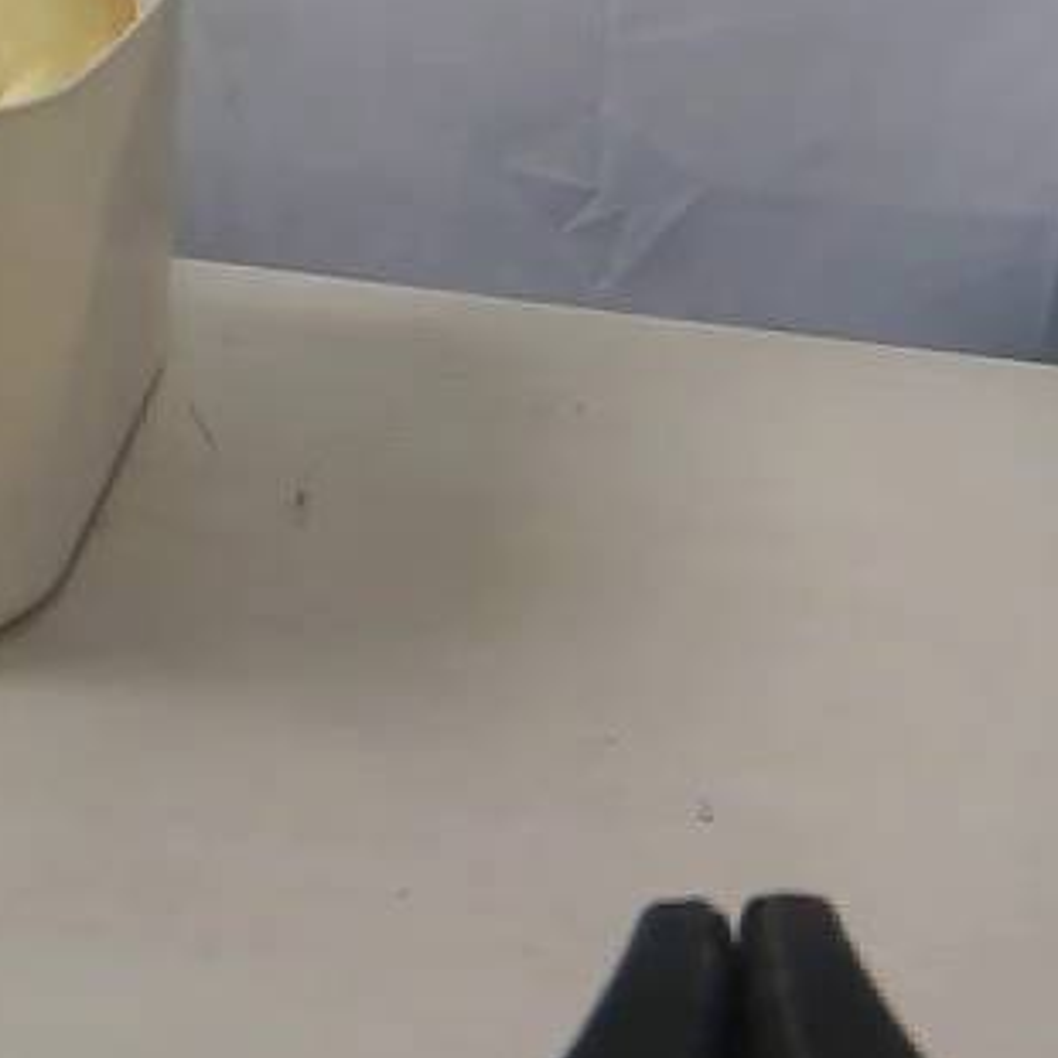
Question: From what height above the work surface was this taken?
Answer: 10.9 in

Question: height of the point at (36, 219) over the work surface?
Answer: 4.6 in

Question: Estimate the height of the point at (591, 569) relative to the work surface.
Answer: 0.0 in

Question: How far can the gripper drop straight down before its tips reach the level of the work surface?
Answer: 7.3 in

